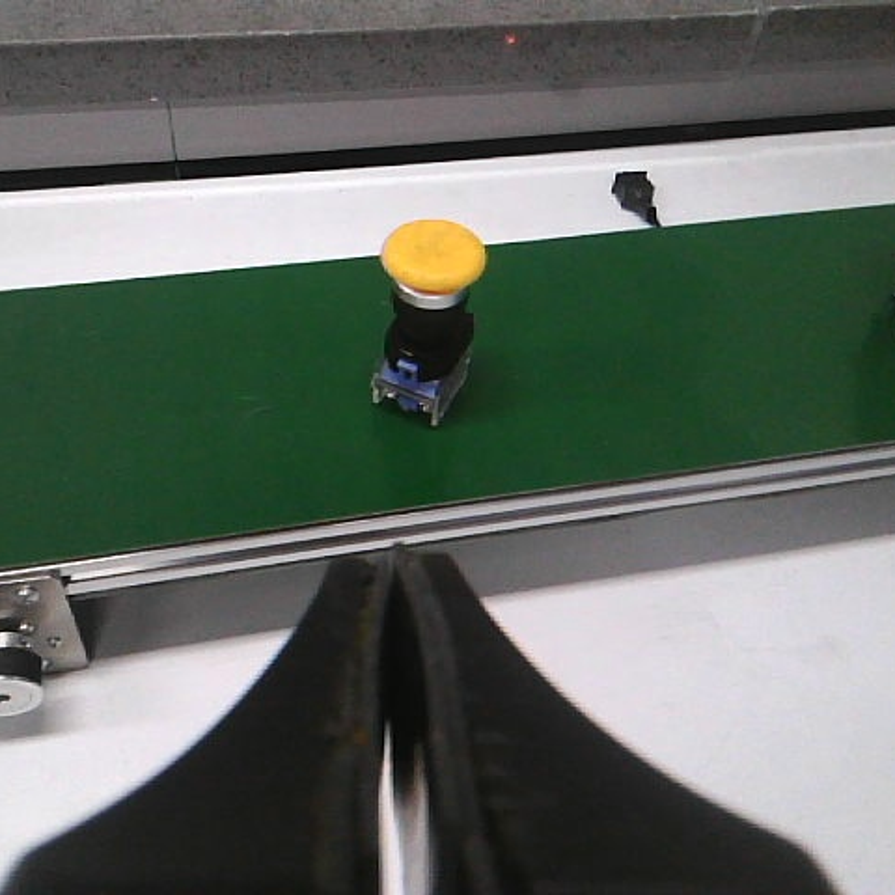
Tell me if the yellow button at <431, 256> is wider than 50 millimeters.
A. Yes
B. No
B
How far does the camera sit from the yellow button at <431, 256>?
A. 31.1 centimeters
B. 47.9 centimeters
A
